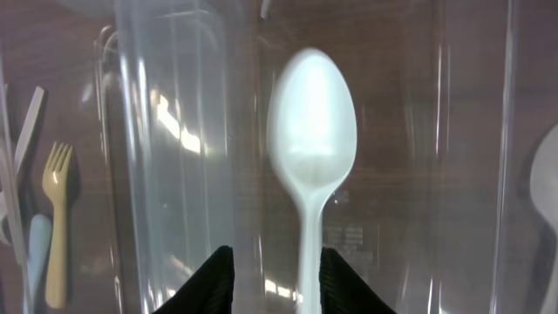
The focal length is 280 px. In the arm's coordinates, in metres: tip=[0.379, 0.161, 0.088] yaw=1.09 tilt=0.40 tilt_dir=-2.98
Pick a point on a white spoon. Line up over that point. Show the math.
White spoon: pixel (310, 118)
Spot straight below the gripper: (313, 193)
Error right in the picture ≈ -0.002 m
Error up in the picture ≈ 0.050 m
Picture right, in the arm's axes = (cos(yaw), sin(yaw)) = (cos(1.09), sin(1.09)) = (0.462, 0.887)
Picture up, in the arm's axes = (-sin(yaw), cos(yaw)) = (-0.887, 0.462)
Move = error right * picture right + error up * picture up = -0.002 * (0.462, 0.887) + 0.050 * (-0.887, 0.462) = (-0.045, 0.021) m
Target = tip + move = (0.379, 0.161) + (-0.045, 0.021) = (0.334, 0.182) m
Distance to move = sqrt((-0.045)^2 + 0.021^2) = 0.050 m
Lined up before moving (within 0.02 m)? 0.050 >= 0.02, so no
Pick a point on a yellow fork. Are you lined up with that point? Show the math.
Yellow fork: pixel (55, 175)
Spot straight below the gripper: (313, 193)
Error right in the picture ≈ -0.221 m
Error up in the picture ≈ 0.002 m
Picture right, in the arm's axes = (cos(yaw), sin(yaw)) = (cos(1.09), sin(1.09)) = (0.462, 0.887)
Picture up, in the arm's axes = (-sin(yaw), cos(yaw)) = (-0.887, 0.462)
Move = error right * picture right + error up * picture up = -0.221 * (0.462, 0.887) + 0.002 * (-0.887, 0.462) = (-0.104, -0.195) m
Target = tip + move = (0.379, 0.161) + (-0.104, -0.195) = (0.275, -0.034) m
Distance to move = sqrt((-0.104)^2 + (-0.195)^2) = 0.221 m
Lined up (within 0.02 m)? 0.221 >= 0.02, so no
